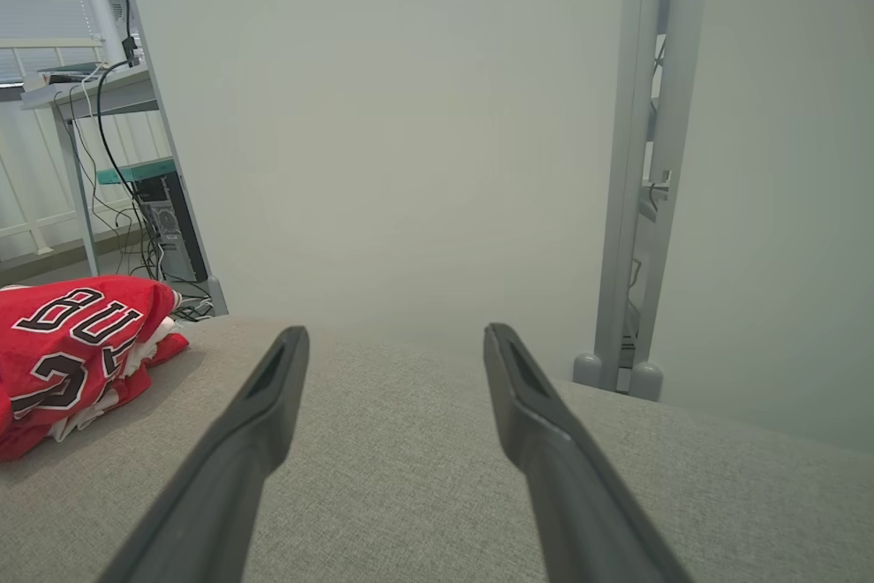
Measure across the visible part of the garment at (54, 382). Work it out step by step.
Physical size: about 13.1 cm
Opposite edges: (42, 286), (61, 438)
Size in pixels = sqrt((61 - 42)^2 + (438 - 286)^2) = 153 px
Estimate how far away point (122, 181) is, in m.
1.527
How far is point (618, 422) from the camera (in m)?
0.330
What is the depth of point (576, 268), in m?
0.598
